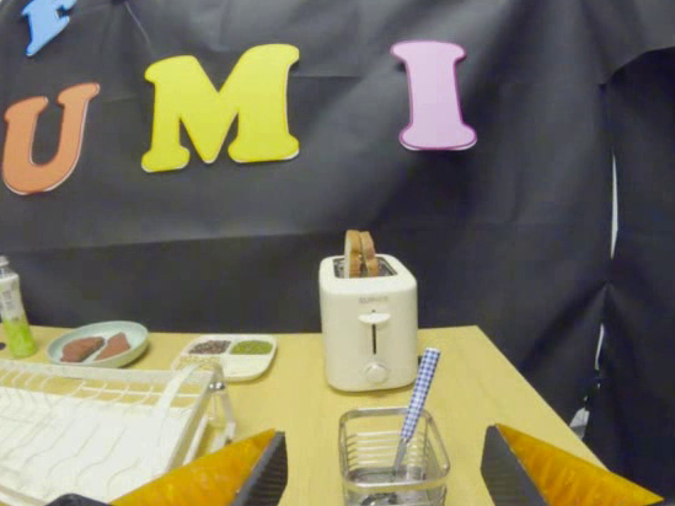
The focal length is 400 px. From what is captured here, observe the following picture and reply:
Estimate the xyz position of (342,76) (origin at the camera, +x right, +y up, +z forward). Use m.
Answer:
(-0.001, 0.436, 0.774)

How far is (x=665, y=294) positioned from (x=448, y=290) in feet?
1.554

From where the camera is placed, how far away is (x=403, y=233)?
2.664 feet

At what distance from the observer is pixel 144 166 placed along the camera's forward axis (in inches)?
30.71

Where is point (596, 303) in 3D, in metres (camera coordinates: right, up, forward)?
(0.624, -0.134, 0.804)

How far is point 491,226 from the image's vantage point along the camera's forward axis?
2.656ft

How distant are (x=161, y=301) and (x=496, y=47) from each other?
1001mm

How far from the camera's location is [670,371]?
1.748 ft

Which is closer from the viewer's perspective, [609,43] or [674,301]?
[674,301]

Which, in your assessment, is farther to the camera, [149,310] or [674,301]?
[149,310]

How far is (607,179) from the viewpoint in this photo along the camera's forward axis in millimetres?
759

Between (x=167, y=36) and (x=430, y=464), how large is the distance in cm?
103.5

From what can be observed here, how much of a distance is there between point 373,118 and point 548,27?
0.565 meters

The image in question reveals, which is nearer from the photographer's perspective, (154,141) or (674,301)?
(674,301)

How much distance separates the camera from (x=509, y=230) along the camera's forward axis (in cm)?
80.8

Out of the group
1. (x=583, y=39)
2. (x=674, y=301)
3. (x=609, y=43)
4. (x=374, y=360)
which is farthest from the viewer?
(x=583, y=39)

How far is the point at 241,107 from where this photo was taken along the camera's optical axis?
775 mm

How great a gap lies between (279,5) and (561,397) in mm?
1316

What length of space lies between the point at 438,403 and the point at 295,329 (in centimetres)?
43.1

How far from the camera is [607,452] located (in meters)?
0.691

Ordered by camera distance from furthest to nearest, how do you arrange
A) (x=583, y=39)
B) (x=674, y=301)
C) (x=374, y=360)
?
(x=583, y=39) → (x=674, y=301) → (x=374, y=360)

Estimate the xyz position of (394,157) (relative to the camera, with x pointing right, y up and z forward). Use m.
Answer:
(0.112, 0.227, 0.792)

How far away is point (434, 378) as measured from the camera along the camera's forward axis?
20.80 inches
